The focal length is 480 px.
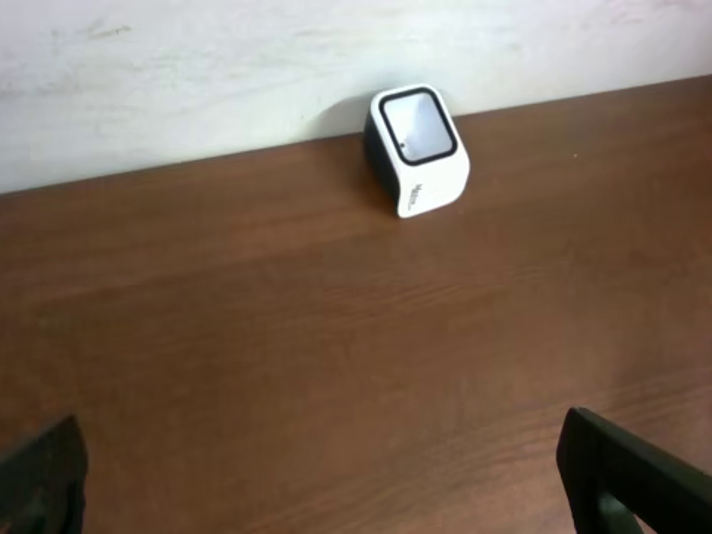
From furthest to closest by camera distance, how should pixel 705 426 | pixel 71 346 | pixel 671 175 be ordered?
pixel 671 175 → pixel 705 426 → pixel 71 346

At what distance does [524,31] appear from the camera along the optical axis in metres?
0.578

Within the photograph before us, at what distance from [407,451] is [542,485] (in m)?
0.123

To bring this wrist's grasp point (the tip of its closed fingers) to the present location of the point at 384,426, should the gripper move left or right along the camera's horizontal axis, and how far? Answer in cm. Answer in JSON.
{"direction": "right", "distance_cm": 3.3}

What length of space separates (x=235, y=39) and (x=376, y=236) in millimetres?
250

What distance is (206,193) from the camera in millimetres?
550

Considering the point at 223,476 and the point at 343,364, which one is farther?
the point at 343,364

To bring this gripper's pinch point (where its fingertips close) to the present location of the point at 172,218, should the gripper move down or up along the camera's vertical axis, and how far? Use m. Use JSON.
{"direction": "up", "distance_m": 0.088}

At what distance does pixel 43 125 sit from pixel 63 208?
0.301 feet

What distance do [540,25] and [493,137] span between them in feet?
0.459

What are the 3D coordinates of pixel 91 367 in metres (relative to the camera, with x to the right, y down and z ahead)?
(-0.247, 0.093, 0.432)

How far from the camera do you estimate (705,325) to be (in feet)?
1.799

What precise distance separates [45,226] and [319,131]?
13.22 inches

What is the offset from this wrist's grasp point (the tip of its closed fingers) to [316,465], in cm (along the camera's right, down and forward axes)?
(-2.8, 13.9, 32.3)

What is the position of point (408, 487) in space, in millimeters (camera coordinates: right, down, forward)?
(45, 191, 420)

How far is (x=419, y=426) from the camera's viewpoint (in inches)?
17.62

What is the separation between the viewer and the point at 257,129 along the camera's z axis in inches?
22.48

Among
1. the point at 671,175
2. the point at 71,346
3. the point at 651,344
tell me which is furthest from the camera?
the point at 671,175

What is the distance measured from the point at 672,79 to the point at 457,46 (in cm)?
42.0

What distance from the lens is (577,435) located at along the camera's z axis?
0.092m

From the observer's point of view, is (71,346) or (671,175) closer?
(71,346)

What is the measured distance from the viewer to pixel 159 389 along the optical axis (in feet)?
1.413

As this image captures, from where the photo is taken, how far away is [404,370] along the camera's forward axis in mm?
474

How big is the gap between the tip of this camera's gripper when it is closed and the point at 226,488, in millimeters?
355

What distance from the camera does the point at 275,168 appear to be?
583mm

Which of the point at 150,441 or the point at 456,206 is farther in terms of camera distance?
the point at 456,206

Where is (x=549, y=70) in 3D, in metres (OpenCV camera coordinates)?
(0.254, -0.259, 0.650)
